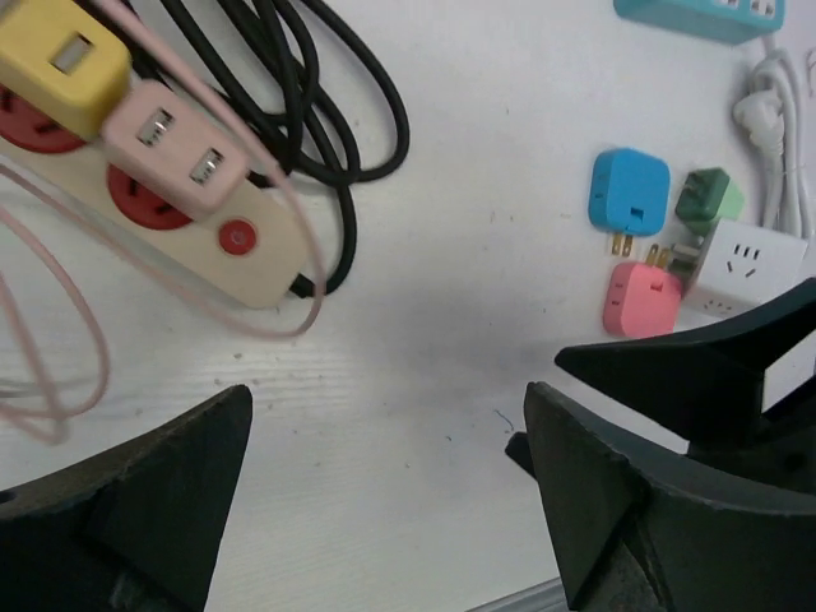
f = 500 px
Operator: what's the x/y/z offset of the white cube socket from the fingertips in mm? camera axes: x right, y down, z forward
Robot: (247, -59, 201)
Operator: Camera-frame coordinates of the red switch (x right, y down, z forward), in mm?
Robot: (-75, -31, 207)
